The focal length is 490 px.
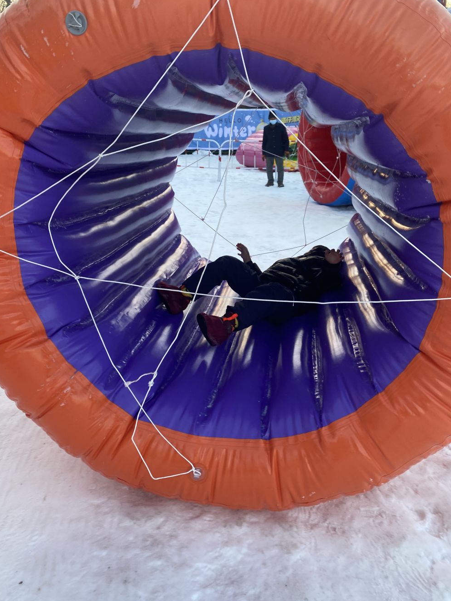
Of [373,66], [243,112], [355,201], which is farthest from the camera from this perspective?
[243,112]

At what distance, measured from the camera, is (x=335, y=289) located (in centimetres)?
254

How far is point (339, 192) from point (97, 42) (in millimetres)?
4528

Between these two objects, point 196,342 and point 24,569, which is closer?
point 24,569

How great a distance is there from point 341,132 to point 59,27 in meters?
1.10

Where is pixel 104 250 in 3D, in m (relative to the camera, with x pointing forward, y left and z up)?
(2.19, 0.54, 0.22)

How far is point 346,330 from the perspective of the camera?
1926 mm

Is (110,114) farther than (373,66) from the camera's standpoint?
Yes

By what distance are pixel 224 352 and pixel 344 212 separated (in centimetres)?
450

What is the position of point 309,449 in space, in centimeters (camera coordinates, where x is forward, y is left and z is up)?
(154, -26, -46)

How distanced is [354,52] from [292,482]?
1227mm

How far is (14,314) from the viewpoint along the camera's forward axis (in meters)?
1.49

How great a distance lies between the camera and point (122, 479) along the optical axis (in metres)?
1.64

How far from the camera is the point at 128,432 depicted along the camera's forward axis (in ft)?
5.24

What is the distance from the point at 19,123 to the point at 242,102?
74 centimetres

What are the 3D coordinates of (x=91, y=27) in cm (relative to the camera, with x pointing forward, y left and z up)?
(125, 34, 69)

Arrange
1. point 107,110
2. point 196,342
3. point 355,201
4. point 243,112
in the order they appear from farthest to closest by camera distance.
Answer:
1. point 243,112
2. point 355,201
3. point 196,342
4. point 107,110

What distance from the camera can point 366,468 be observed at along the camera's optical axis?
149cm

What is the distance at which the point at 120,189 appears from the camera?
2379 millimetres

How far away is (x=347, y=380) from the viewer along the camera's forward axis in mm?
1604

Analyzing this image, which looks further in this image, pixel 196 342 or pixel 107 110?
pixel 196 342

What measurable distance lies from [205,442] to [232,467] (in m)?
0.11

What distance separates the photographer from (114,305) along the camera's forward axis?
80.1 inches
